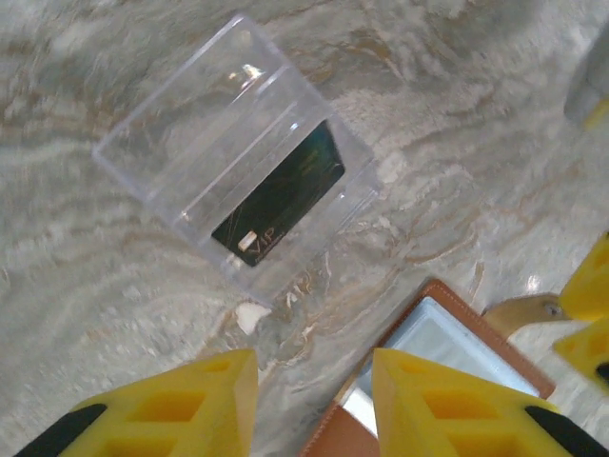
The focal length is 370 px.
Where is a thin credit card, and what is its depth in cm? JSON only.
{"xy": [307, 173], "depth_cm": 21.2}
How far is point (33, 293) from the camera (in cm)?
22.9
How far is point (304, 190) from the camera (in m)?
0.219
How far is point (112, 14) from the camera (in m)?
0.250
